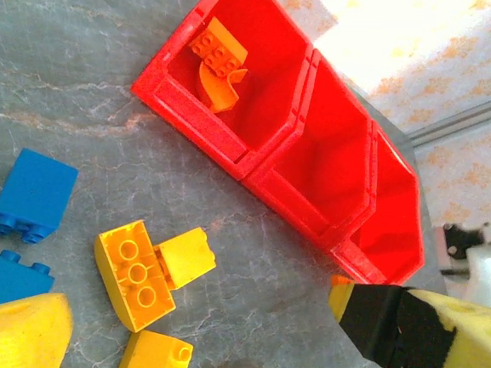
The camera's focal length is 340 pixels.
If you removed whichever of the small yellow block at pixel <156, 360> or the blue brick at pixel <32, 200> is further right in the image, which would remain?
the blue brick
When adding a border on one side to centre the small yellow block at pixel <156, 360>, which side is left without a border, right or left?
right
